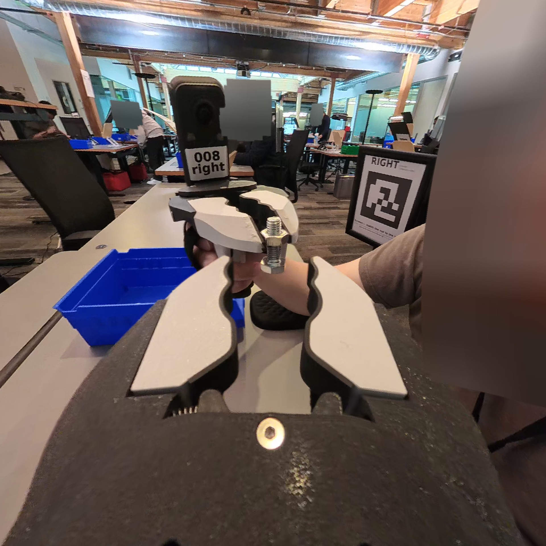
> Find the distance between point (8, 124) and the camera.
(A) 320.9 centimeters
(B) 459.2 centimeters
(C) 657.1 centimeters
(B)
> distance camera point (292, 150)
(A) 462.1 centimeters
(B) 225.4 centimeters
(B)
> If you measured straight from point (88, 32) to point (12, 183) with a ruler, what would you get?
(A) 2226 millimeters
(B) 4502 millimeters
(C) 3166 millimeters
(C)
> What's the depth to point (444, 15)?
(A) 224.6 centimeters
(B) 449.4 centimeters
(B)
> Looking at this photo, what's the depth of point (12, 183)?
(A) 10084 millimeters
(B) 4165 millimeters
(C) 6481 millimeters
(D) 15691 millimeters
(B)
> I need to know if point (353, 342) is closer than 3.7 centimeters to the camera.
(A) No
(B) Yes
(A)
